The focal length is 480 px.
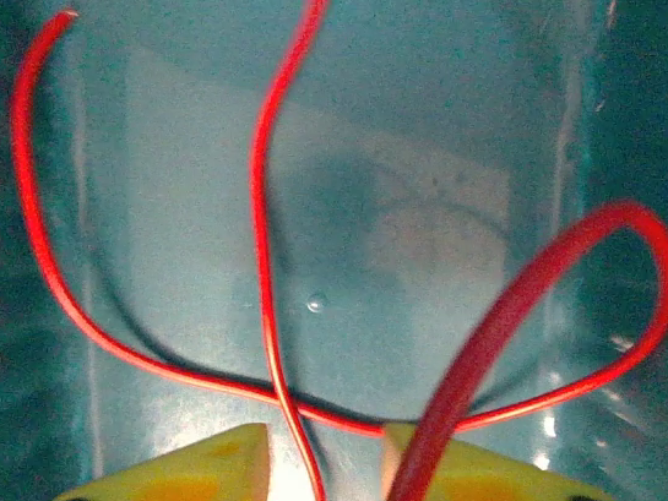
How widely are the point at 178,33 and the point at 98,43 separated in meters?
0.02

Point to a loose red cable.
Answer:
[266,278]

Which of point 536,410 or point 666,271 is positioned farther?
point 536,410

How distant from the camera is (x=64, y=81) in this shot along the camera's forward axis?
11.8 cm

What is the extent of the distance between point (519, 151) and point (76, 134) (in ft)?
0.37

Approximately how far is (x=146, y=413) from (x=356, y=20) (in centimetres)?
11.9

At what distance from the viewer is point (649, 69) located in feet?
0.36

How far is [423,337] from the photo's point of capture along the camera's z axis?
0.13 metres

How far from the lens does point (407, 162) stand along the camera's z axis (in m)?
0.13

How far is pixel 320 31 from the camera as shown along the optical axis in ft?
0.40

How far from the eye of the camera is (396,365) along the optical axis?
0.13 meters

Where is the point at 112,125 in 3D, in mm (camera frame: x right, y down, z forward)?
(-57, -32, 122)

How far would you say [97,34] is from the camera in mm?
119

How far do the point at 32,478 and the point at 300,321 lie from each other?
7.9 centimetres

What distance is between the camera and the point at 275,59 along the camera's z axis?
12.2 cm

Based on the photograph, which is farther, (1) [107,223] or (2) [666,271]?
(1) [107,223]

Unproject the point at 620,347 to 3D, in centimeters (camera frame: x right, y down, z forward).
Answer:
(6.9, 2.3, 11.6)

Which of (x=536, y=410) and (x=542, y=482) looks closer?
(x=542, y=482)
